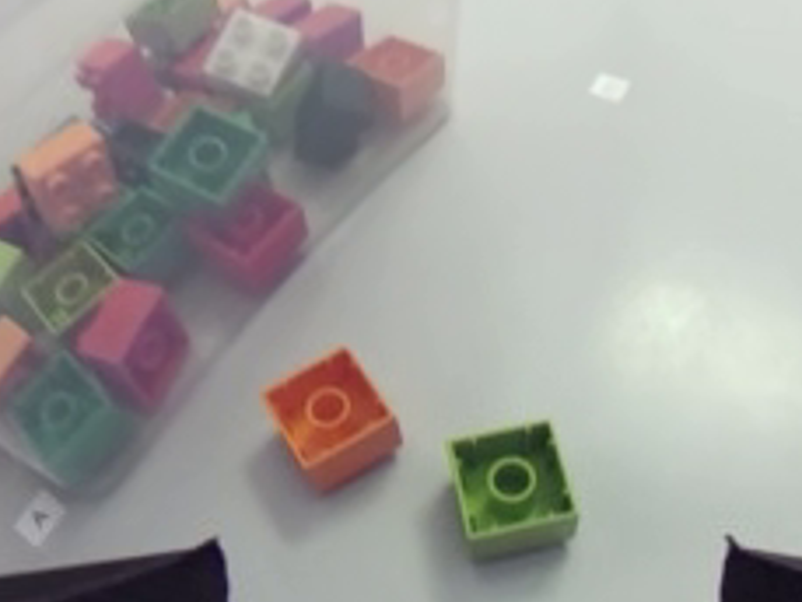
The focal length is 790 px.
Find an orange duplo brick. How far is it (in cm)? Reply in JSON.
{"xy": [330, 414], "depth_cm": 24.4}
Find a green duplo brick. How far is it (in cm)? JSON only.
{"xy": [71, 421], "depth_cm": 21.5}
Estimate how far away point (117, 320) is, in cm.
21.3
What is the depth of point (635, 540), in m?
0.231
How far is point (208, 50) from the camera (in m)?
0.189
